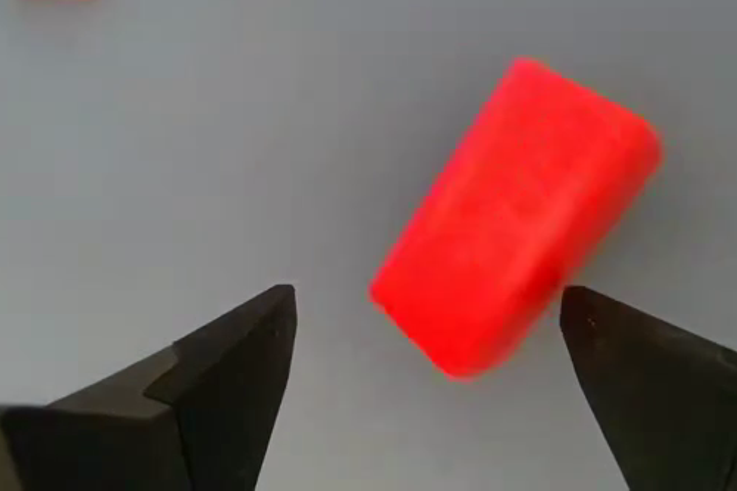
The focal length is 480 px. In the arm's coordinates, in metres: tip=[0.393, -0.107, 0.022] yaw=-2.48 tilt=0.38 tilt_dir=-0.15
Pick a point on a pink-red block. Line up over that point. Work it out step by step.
Pink-red block: pixel (512, 233)
Spot straight below the gripper: (433, 313)
Offset right in the picture: about 0.018 m
Offset up in the picture: about 0.019 m
Picture right, in the arm's axes = (cos(yaw), sin(yaw)) = (cos(-2.48), sin(-2.48)) = (-0.789, -0.614)
Picture up, in the arm's axes = (-sin(yaw), cos(yaw)) = (0.614, -0.789)
Move = offset right * picture right + offset up * picture up = 0.018 * (-0.789, -0.614) + 0.019 * (0.614, -0.789) = (-0.003, -0.026) m
Goal = tip + move = (0.393, -0.107) + (-0.003, -0.026) = (0.390, -0.133) m
Distance to move = sqrt((-0.003)^2 + (-0.026)^2) = 0.026 m
Lined up already (within 0.02 m)? 0.026 >= 0.02, so no
